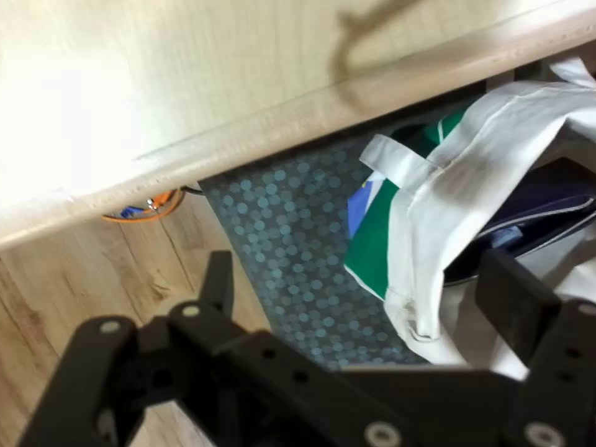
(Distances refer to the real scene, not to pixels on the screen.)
Prompt: I'd like to know the distance between pixel (x=436, y=346) and pixel (x=53, y=341).
Response: 116.2 centimetres.

Prompt: How far is pixel (x=464, y=428) located from pixel (x=403, y=105)?
Response: 20.7 centimetres.

Prompt: How much deeper does pixel (x=436, y=346) sit in the image than pixel (x=403, y=105)?
Response: 10.9 centimetres.

Prompt: Which would the camera see as farther away: pixel (x=431, y=187) or pixel (x=53, y=341)?
Response: Pixel (x=53, y=341).

Prompt: Range to pixel (x=133, y=375)?
Response: 10.6 centimetres.

Prompt: I'm checking: pixel (x=105, y=153) further than 20 centimetres from the camera?
Response: Yep.

Prompt: what depth is pixel (x=464, y=428) at
Response: 8.3 centimetres.

